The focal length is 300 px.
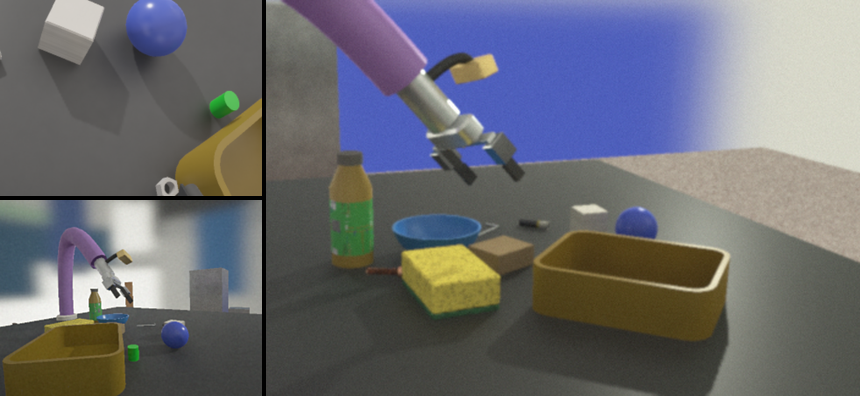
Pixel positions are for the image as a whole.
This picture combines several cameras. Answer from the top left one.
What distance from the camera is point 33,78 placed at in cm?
23.4

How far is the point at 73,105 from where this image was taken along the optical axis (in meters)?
0.24

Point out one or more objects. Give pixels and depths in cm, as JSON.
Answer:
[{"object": "ball", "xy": [156, 25], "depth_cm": 24.9}, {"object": "cap", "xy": [224, 104], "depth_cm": 28.4}, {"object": "nut", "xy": [171, 187], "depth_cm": 24.5}, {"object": "block", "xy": [70, 27], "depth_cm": 22.1}]

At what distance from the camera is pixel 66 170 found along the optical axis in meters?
0.22

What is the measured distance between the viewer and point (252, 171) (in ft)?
0.97

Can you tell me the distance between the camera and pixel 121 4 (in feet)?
1.01

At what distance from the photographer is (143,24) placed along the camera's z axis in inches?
9.88

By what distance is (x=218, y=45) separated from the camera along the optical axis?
35.1 cm

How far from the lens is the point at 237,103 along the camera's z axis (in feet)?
0.95
